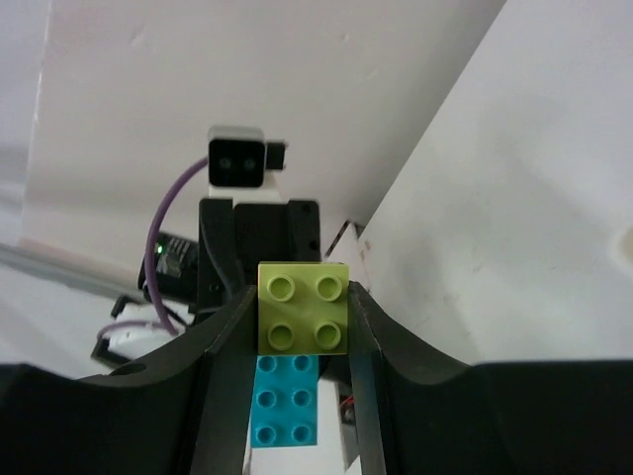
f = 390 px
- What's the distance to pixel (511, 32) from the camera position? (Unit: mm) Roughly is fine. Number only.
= 471
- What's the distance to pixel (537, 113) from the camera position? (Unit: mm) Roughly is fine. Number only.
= 380
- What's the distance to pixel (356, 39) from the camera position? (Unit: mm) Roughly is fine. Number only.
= 585
